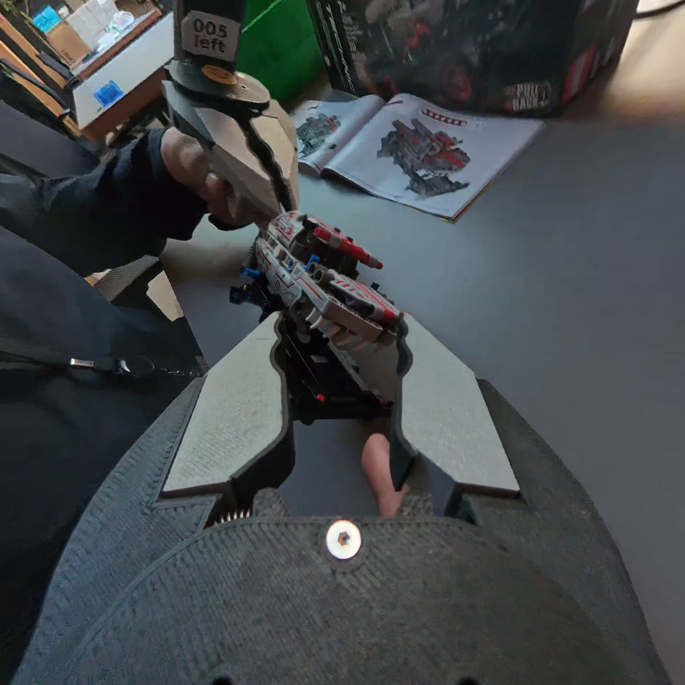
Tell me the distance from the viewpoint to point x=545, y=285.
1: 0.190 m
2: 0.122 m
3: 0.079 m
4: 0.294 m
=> 1: 0.190 m
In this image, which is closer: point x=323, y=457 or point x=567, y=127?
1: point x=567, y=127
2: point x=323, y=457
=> 2: point x=323, y=457
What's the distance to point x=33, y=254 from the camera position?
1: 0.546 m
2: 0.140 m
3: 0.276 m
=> 3: 0.276 m
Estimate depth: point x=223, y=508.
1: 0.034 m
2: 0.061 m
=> 2: 0.061 m
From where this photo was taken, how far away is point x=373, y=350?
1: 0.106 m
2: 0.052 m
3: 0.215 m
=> 3: 0.215 m
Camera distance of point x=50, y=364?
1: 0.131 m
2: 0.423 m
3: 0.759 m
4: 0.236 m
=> 4: 0.236 m
